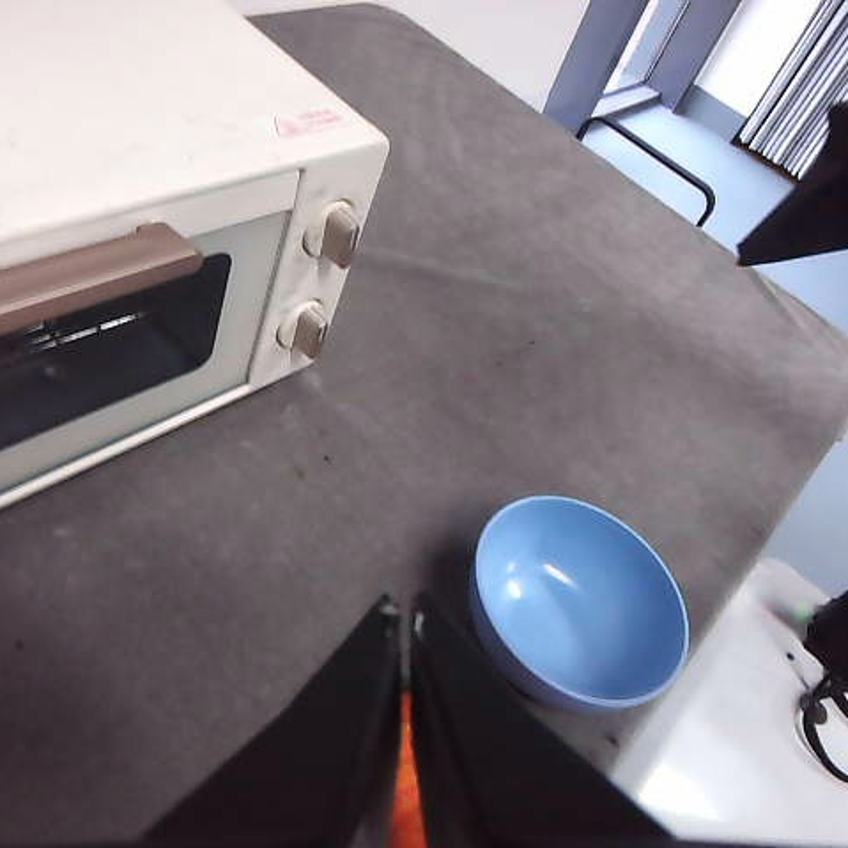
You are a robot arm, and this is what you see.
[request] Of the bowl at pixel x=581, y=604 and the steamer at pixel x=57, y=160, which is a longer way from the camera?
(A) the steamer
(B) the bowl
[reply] (B) the bowl
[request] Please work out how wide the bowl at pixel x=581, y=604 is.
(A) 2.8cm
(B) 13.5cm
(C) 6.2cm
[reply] (B) 13.5cm
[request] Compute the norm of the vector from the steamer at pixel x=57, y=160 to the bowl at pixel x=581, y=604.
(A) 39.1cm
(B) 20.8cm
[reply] (A) 39.1cm
